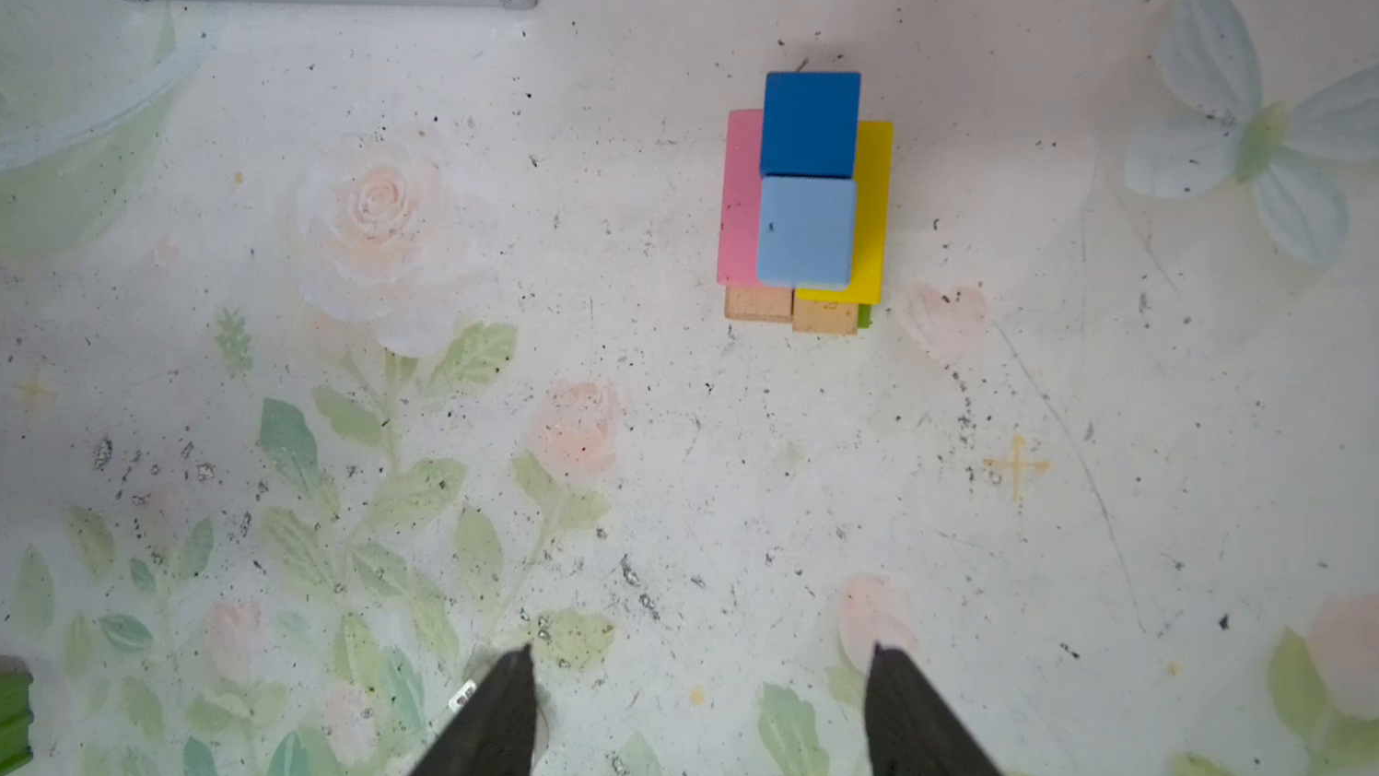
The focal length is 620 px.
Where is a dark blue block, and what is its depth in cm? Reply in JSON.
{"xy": [813, 101], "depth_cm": 19.1}
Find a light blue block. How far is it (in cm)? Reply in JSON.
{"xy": [801, 251], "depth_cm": 19.1}
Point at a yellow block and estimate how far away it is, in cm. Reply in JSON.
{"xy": [875, 132], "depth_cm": 21.9}
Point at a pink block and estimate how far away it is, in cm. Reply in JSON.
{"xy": [740, 220], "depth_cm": 22.7}
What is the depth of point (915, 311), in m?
0.272
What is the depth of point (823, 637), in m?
0.278
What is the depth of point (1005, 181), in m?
0.266
